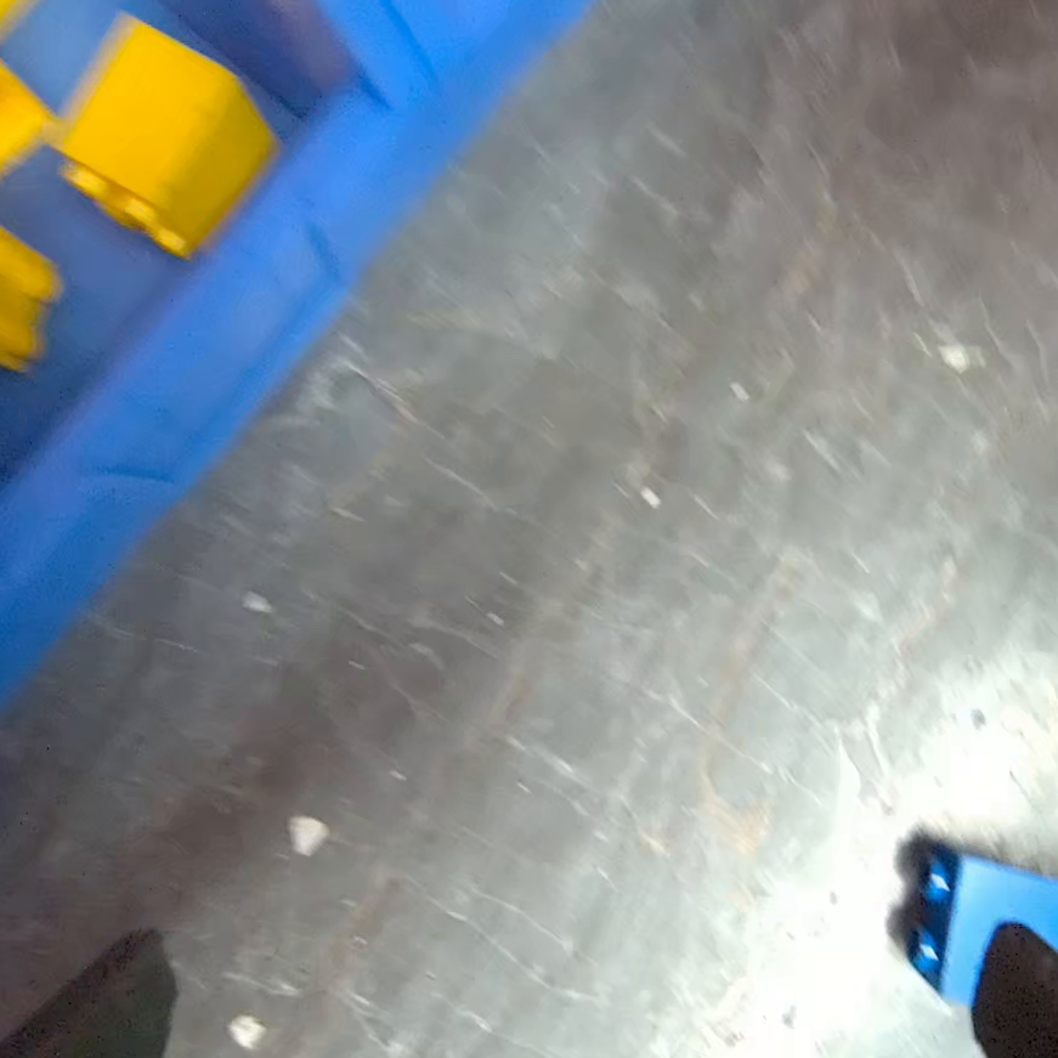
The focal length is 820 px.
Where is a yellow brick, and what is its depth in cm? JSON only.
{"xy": [164, 146], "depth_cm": 20.9}
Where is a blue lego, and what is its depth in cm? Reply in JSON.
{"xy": [974, 895], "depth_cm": 20.0}
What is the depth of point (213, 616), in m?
0.228
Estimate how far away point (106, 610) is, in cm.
22.9
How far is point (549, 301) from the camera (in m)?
0.238
